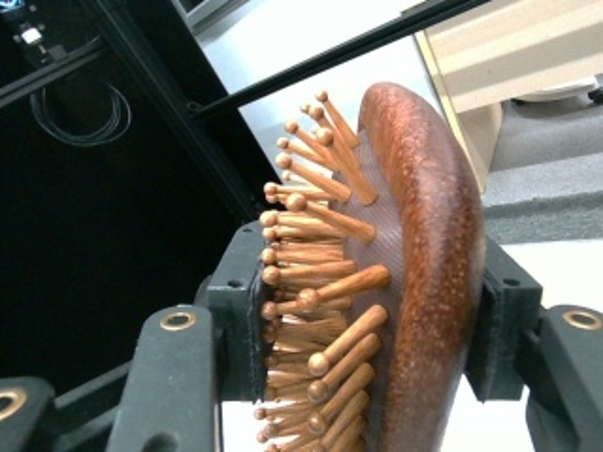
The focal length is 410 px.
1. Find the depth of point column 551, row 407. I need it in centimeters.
6.7 centimeters
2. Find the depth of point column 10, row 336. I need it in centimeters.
112.0 centimeters
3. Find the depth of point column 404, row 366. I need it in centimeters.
6.5 centimeters
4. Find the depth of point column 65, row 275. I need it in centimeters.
121.9 centimeters
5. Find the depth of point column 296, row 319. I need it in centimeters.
8.5 centimeters
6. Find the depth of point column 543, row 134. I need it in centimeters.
147.0 centimeters
